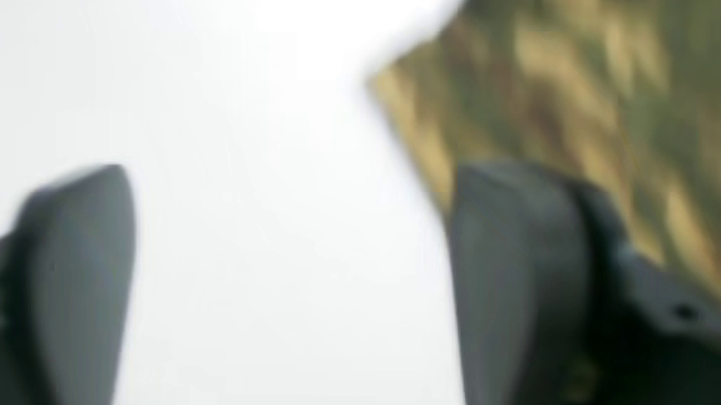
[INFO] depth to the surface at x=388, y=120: 255 millimeters
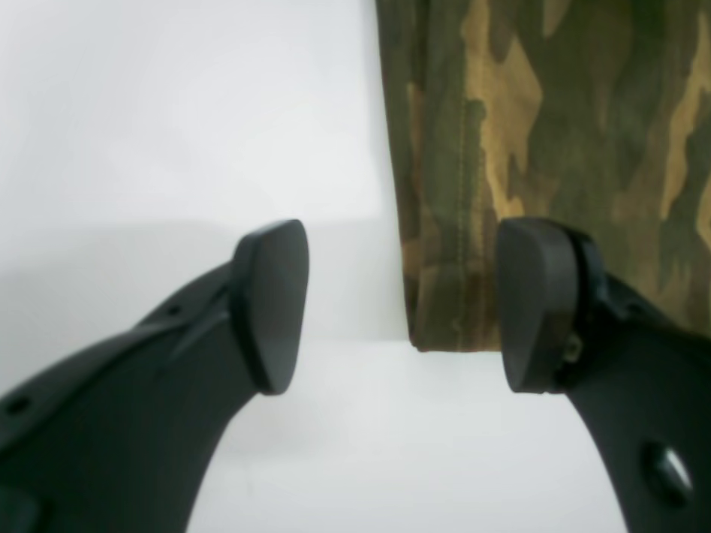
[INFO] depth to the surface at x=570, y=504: 133 millimeters
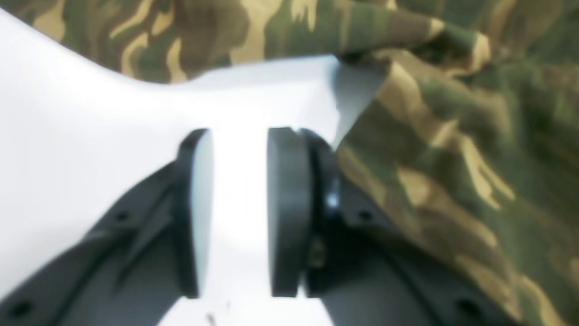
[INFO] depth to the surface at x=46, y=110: 204 millimeters
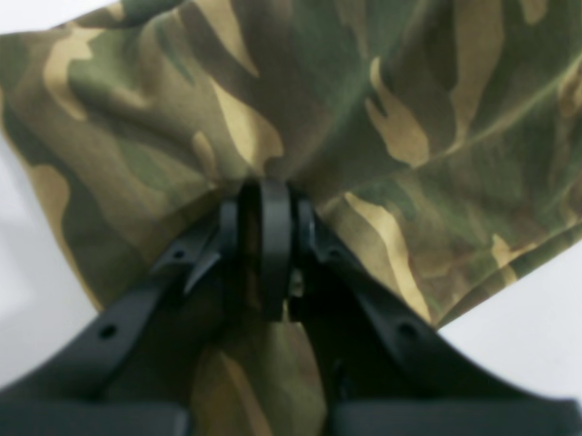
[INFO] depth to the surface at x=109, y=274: 100 millimeters
